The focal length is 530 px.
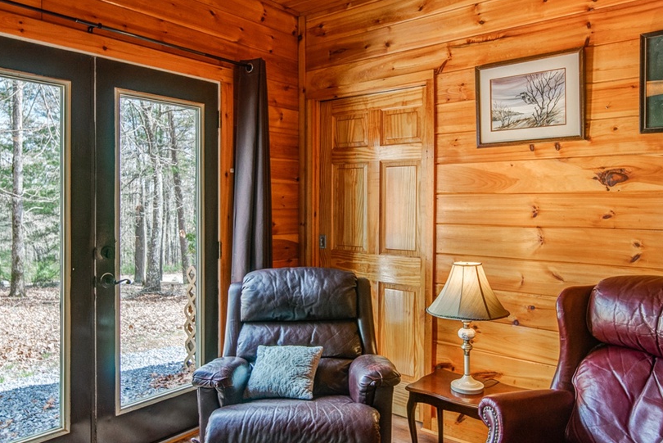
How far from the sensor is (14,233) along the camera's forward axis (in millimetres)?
2455

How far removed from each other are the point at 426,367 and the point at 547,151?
4.83 feet

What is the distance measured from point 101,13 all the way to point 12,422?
2065 mm

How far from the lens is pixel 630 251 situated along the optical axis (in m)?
2.58

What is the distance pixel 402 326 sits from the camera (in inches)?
135

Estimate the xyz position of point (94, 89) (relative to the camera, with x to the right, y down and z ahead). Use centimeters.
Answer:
(-123, -68, 272)

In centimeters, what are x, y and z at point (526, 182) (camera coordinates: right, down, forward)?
(106, -21, 289)

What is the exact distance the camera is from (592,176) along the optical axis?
2689mm

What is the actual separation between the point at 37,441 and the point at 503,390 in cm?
228

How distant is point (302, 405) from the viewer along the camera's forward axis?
228cm

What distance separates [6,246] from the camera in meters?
2.43

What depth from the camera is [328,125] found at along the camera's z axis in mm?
3842

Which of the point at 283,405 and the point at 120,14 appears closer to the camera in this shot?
the point at 283,405

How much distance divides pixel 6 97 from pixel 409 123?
2.22 m

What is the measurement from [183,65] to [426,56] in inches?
57.9

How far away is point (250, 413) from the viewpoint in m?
2.18

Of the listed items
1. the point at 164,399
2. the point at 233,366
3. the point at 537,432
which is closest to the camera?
the point at 537,432

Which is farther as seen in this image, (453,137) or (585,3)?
(453,137)

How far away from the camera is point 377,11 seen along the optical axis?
3502 millimetres

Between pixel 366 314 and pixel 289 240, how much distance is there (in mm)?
1173

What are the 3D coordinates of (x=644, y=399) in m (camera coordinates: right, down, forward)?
(1.16, 0.66, 1.99)

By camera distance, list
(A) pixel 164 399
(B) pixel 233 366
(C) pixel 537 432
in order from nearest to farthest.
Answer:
(C) pixel 537 432, (B) pixel 233 366, (A) pixel 164 399

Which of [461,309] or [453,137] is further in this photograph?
[453,137]
